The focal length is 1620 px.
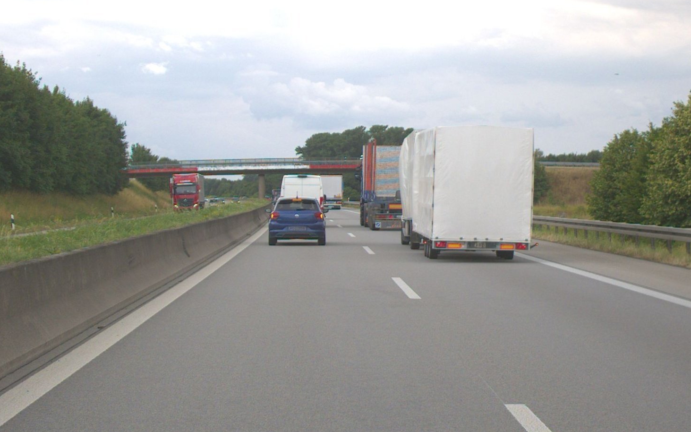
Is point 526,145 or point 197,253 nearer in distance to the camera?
point 197,253

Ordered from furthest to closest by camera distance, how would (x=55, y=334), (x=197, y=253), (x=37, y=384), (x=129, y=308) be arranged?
(x=197, y=253) > (x=129, y=308) > (x=55, y=334) > (x=37, y=384)

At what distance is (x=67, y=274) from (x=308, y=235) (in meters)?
29.5

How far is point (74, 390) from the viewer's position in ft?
40.9

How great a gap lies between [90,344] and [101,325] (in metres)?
1.99

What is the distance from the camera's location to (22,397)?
11951 millimetres

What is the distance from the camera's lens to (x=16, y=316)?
46.5 ft

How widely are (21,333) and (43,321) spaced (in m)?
1.10

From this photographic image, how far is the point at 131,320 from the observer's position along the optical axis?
19.2 meters

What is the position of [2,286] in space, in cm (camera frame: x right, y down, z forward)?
(-292, 59, 1377)

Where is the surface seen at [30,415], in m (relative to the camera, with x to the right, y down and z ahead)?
(-2.15, 1.36, 11.07)

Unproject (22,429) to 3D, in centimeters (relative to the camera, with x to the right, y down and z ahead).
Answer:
(-210, 137, 1050)

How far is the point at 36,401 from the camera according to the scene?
1173cm

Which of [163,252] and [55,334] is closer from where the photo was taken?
[55,334]

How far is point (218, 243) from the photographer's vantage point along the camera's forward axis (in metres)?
38.8

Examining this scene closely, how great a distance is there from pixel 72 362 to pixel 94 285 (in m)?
4.35

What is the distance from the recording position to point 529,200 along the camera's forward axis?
3478 cm

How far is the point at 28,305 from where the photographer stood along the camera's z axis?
1478cm

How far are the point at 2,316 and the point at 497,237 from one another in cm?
2222

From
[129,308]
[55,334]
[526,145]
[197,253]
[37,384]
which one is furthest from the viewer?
[526,145]

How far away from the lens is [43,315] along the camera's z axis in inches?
608

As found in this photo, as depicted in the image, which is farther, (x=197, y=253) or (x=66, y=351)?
(x=197, y=253)

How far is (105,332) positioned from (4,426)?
6.98 meters
